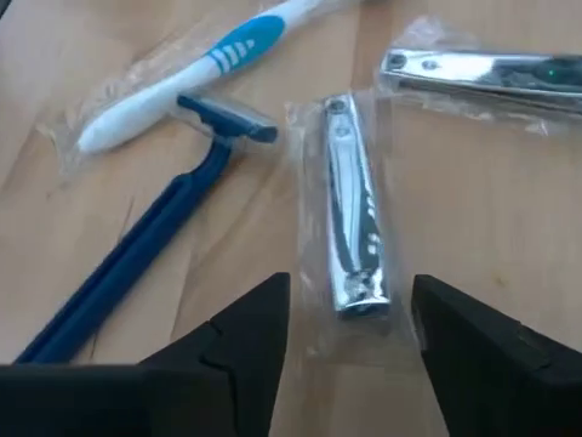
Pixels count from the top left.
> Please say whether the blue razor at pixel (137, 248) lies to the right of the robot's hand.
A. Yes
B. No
B
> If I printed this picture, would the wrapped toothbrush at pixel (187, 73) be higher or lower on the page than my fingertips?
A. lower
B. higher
B
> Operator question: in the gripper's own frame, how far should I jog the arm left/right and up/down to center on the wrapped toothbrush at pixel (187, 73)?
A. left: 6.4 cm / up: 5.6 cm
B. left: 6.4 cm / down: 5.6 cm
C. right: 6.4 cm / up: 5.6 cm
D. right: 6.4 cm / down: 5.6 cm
A
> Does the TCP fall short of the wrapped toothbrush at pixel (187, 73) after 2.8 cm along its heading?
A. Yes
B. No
A
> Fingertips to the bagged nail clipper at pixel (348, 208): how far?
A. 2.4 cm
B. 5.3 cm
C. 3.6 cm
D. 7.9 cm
A
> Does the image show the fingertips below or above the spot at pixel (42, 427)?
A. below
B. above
B
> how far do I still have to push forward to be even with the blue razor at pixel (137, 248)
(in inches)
0.7 in.
